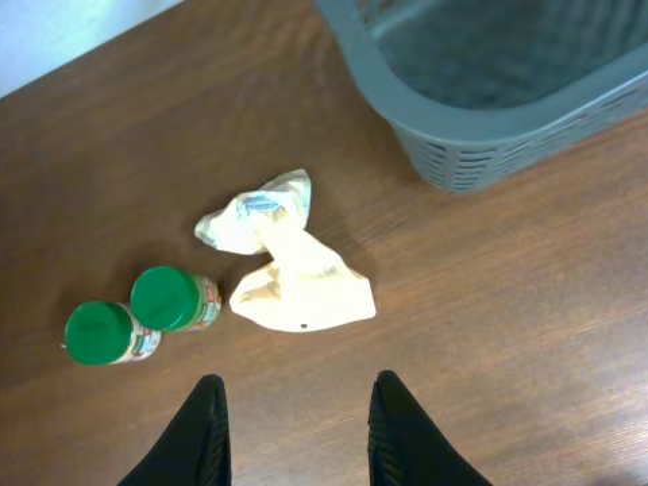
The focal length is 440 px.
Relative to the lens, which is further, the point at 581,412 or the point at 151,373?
the point at 151,373

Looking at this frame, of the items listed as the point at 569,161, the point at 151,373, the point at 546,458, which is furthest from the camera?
the point at 151,373

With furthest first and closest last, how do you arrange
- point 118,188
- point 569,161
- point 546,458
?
point 118,188 → point 569,161 → point 546,458

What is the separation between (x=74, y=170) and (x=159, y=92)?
161mm

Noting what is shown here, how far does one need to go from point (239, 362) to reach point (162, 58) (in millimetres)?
426

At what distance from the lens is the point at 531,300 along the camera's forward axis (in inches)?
17.48

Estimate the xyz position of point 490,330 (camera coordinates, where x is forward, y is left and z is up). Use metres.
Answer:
(0.447, -0.170, -0.089)

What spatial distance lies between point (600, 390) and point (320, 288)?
0.29 metres

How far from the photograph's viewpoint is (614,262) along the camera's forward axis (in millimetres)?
433

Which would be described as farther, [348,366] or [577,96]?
[348,366]

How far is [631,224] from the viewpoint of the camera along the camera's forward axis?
436 mm

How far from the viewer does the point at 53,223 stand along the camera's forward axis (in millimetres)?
596

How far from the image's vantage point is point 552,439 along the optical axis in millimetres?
417

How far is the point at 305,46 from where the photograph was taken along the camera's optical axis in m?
0.56

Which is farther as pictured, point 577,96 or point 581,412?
point 581,412

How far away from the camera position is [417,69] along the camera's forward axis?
49.8cm

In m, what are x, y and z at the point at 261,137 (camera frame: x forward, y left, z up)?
(0.548, 0.079, 0.132)

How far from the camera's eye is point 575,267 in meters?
0.44

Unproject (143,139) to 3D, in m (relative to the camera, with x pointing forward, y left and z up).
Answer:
(0.588, 0.243, 0.139)

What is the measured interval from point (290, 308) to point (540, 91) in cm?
35.1

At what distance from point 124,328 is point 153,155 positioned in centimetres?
23.9

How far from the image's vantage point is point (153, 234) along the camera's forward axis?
55.7cm

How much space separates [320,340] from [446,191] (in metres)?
0.21
